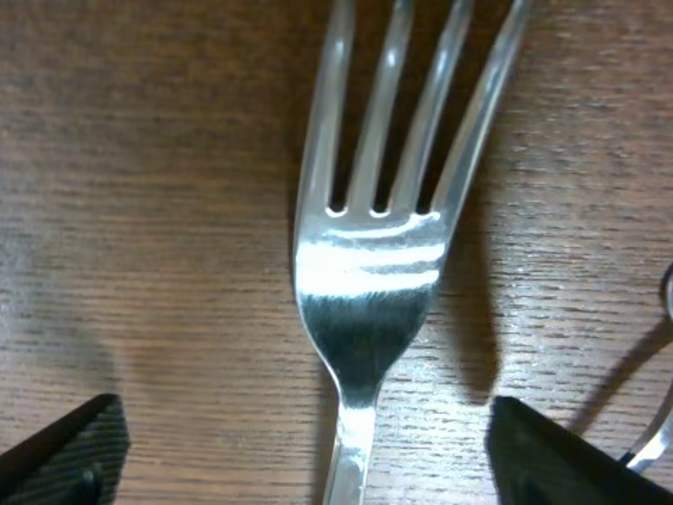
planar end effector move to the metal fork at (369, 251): 0.011 metres right and 0.040 metres up
